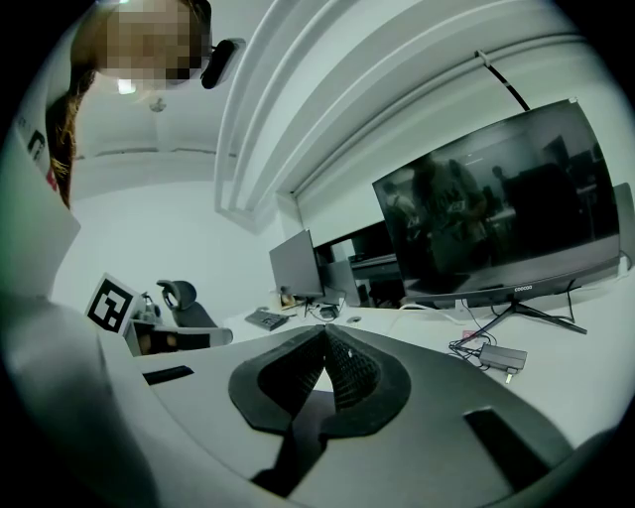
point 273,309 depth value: 1.083m.
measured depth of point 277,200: 1.320m.
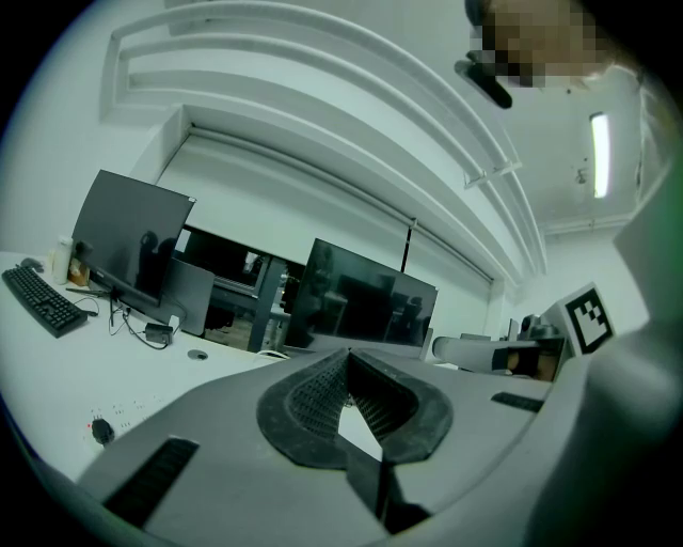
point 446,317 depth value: 1.365m.
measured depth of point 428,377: 0.062m.
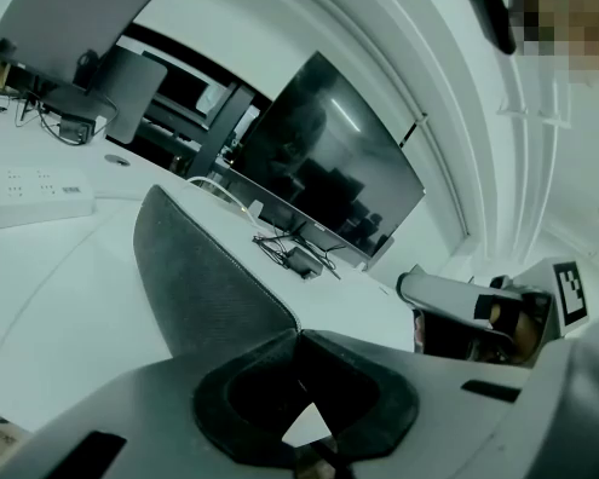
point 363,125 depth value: 0.426m.
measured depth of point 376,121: 0.430m.
